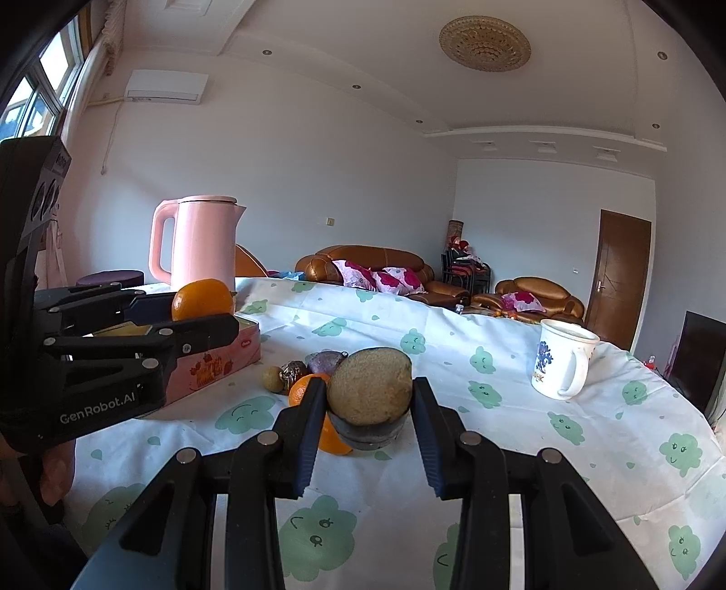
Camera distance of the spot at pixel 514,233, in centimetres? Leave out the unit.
384.0

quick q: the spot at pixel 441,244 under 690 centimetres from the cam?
yep

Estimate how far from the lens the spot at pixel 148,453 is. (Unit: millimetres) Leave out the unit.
143

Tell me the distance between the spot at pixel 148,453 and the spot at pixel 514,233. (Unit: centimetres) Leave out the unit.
467.0

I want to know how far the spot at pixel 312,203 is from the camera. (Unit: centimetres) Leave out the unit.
284.4

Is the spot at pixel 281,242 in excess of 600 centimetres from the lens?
nope

